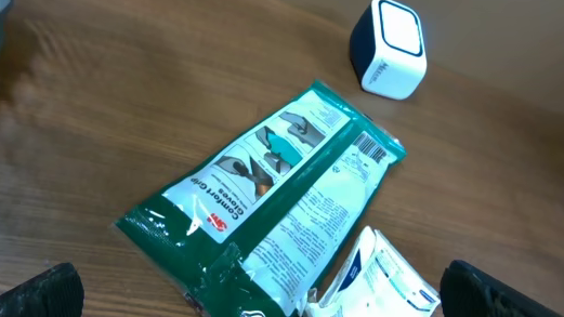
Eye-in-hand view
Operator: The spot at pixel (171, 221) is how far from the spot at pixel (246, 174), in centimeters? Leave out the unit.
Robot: 7.7
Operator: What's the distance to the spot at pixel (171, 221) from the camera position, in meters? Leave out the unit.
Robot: 0.251
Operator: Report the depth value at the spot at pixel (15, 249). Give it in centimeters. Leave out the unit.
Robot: 20.6
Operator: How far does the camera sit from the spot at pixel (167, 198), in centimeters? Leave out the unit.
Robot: 26.0
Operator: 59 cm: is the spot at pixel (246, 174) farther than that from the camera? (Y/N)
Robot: N
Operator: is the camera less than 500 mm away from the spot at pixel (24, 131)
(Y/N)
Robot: Y
